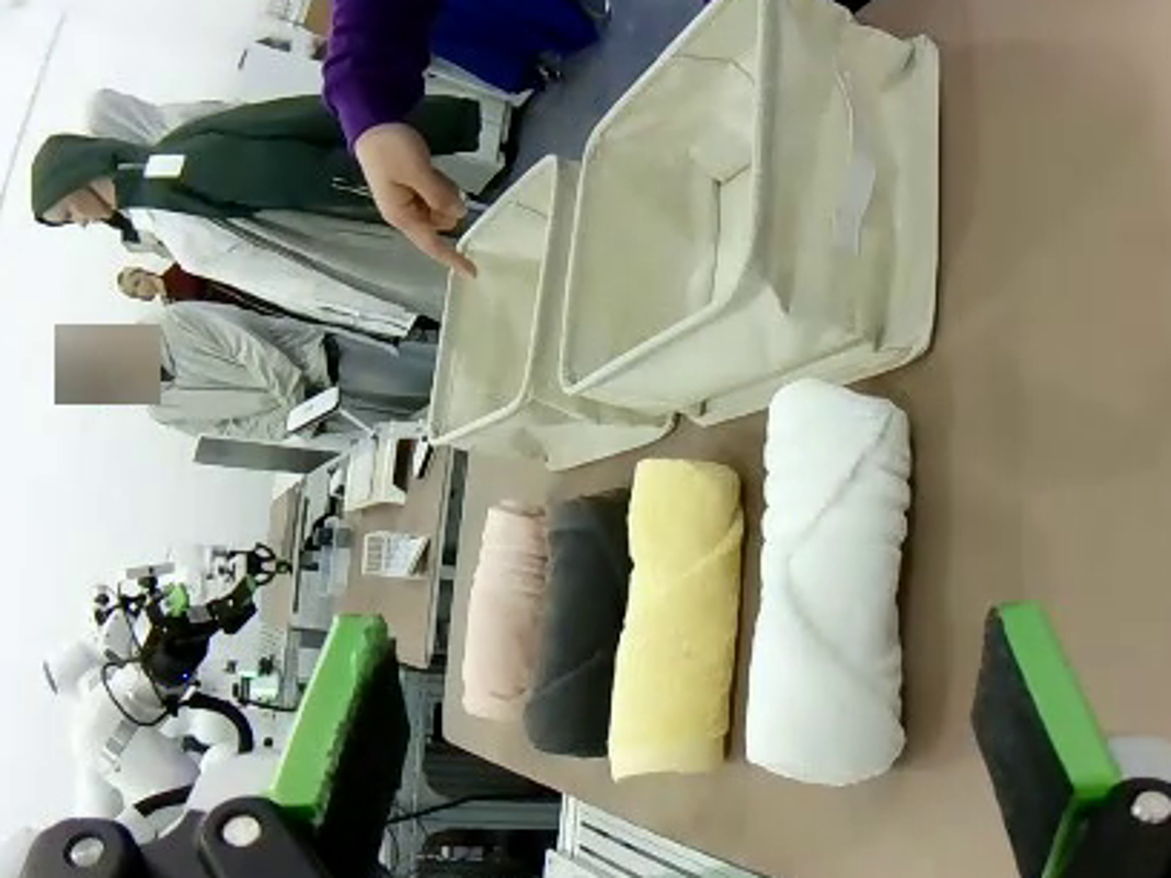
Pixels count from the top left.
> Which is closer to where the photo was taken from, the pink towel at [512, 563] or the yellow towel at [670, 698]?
the yellow towel
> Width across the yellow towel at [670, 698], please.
73 mm
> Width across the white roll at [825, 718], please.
72 mm
